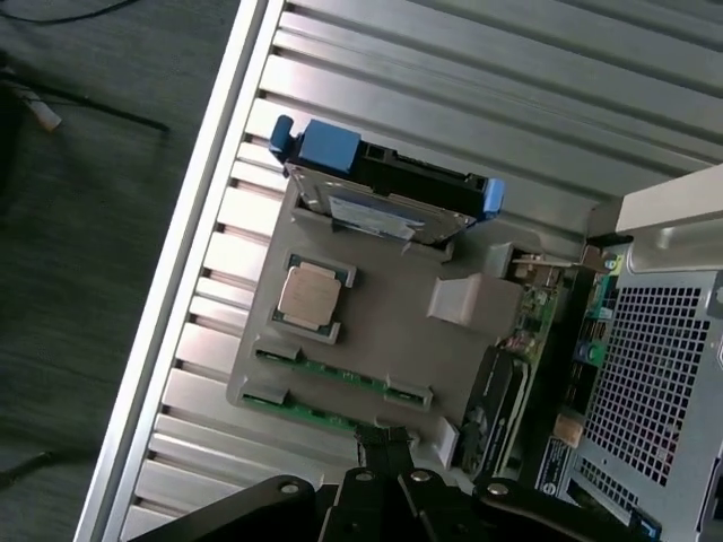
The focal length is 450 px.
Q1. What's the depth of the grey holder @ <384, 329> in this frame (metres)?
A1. ~0.367 metres

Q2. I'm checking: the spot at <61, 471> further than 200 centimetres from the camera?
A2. nope

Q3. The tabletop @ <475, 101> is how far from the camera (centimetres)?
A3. ~38.2 centimetres

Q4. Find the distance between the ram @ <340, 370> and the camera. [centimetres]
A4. ~35.5 centimetres

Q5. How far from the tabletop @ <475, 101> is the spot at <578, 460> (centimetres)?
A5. ~29.8 centimetres

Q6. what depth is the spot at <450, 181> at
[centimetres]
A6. ~22.3 centimetres

